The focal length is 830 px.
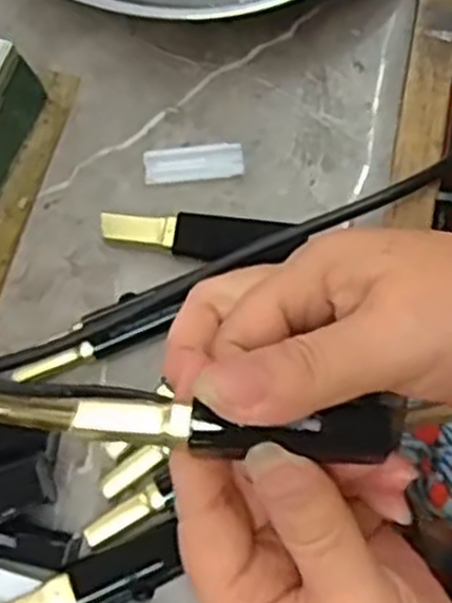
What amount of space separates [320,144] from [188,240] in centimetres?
7.2

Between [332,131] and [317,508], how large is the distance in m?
0.180

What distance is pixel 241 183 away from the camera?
0.350 meters

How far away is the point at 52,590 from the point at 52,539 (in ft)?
0.064

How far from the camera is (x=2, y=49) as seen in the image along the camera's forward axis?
1.055ft

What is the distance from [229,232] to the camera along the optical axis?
0.335m

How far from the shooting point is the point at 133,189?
35.3 centimetres

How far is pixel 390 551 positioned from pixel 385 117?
0.180 m

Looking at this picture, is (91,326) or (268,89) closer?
(91,326)

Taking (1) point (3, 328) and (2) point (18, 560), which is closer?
(2) point (18, 560)

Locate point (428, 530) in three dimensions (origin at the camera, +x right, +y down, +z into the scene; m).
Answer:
(0.099, 0.110, 0.413)

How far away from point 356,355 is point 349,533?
0.049 metres

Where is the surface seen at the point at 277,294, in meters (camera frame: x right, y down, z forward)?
(0.015, -0.002, 0.244)

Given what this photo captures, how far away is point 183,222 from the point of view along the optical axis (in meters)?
0.338

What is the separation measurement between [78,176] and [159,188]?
0.115 ft

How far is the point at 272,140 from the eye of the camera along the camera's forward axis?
1.162 ft

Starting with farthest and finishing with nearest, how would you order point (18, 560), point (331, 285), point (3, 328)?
point (3, 328) > point (18, 560) > point (331, 285)

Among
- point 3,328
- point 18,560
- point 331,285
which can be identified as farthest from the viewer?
point 3,328

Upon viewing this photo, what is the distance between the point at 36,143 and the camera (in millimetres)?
362

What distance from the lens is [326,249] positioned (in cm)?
24.2

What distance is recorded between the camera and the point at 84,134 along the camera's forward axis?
0.360 meters

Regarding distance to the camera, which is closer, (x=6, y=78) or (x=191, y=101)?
(x=6, y=78)

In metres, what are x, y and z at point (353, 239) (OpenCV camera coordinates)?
(0.037, -0.018, 0.241)
